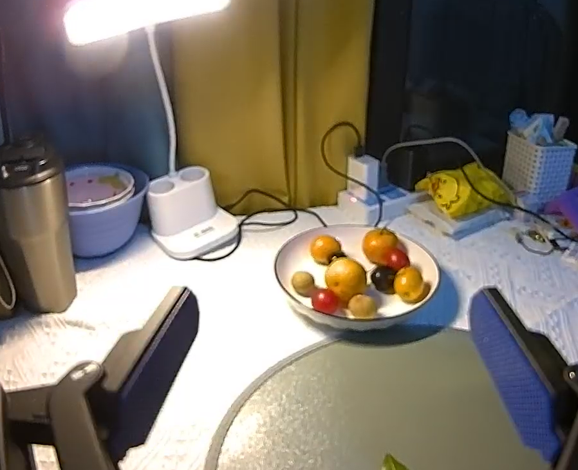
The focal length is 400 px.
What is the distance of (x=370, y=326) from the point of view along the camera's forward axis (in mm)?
346

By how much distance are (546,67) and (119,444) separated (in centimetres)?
104.3

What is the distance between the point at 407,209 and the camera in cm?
57.3

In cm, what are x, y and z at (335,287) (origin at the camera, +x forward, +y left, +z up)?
(38.4, -4.5, -5.2)

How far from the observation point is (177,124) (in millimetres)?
500

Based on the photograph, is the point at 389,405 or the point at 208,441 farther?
the point at 389,405

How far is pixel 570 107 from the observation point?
85.8cm

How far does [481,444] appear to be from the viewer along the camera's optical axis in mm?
241

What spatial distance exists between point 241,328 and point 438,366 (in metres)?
0.186

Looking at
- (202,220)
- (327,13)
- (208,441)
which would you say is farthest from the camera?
(202,220)

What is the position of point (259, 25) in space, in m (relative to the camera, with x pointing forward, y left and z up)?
(0.418, 0.039, 0.244)

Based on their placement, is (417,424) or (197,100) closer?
(417,424)

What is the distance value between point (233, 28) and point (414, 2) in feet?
1.068

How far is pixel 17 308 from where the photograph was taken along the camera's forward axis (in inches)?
13.49

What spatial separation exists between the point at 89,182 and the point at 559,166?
0.720 m

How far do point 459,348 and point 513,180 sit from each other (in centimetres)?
39.5

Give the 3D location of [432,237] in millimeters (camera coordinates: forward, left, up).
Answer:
(516, -195, -6)

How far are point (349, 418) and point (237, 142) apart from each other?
0.376m

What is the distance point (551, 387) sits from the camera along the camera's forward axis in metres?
0.066

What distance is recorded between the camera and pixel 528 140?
531 mm

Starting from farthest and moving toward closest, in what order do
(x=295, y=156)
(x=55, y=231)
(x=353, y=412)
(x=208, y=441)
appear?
(x=295, y=156), (x=55, y=231), (x=353, y=412), (x=208, y=441)

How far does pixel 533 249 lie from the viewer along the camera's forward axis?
465 mm

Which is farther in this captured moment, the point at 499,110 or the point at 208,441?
the point at 499,110
